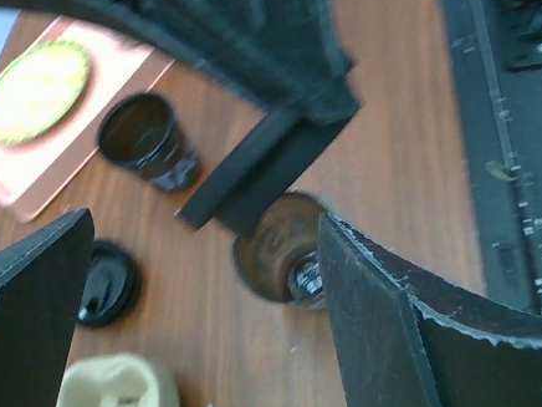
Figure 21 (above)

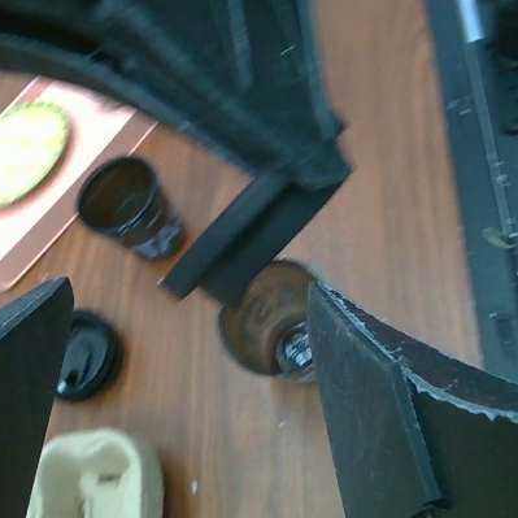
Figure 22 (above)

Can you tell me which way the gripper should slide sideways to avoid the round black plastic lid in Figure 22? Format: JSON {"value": "right"}
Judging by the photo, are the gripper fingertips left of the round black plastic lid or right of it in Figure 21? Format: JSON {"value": "right"}
